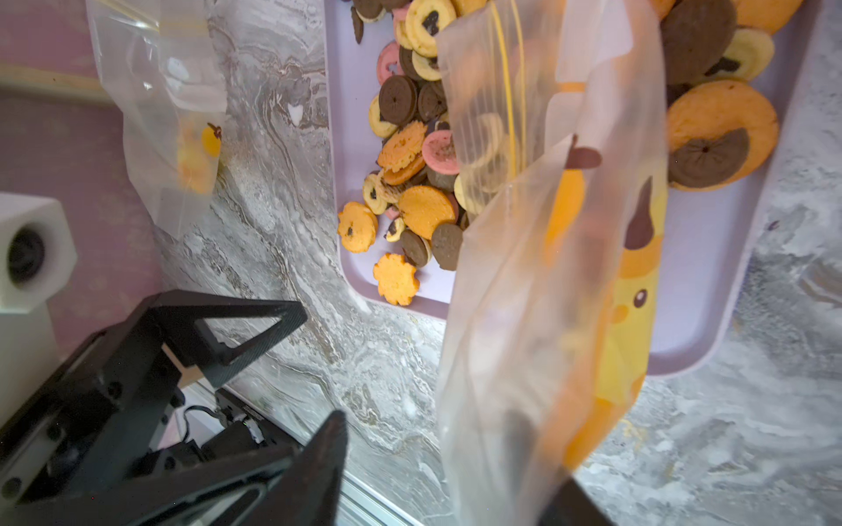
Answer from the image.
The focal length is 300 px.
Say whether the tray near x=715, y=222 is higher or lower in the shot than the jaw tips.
Higher.
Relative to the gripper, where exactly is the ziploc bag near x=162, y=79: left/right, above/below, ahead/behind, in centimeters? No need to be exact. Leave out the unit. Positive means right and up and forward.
(-24, +10, +24)
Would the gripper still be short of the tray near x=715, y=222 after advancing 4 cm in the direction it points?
Yes.
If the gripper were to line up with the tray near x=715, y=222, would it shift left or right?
right
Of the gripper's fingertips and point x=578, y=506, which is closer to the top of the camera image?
The gripper's fingertips.
